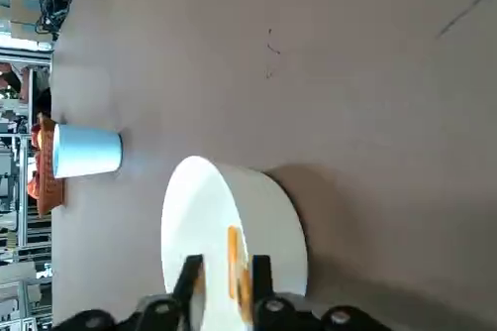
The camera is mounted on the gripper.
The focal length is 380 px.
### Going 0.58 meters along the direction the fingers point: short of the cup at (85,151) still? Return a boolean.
false

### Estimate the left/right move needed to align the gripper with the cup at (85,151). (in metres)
Approximately 0.216 meters left.

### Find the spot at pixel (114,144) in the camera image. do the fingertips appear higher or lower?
In the camera image, the fingertips appear lower than the spot at pixel (114,144).

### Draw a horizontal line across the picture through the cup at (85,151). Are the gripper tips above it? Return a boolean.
False.

